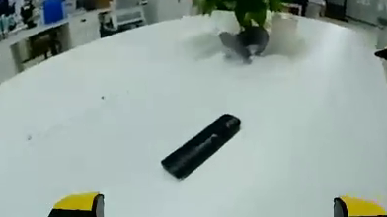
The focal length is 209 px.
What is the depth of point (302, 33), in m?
0.999
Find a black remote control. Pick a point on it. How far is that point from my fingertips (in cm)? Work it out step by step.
Where the fingertips would meet: pixel (218, 174), depth ≈ 12.4 cm
Black remote control: pixel (201, 145), depth ≈ 30.4 cm
Forward = object depth − fingertip depth = 30.4 − 12.4 = 18.0 cm
Right of the fingertips ≈ -2.9 cm
Down from the fingertips ≈ 2.6 cm
Straight-line distance = √(forward² + right² + down²) = √(18.0² + (-2.9)² + 2.6²) = 18.4 cm
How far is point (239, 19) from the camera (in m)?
0.661
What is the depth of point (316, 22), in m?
1.335
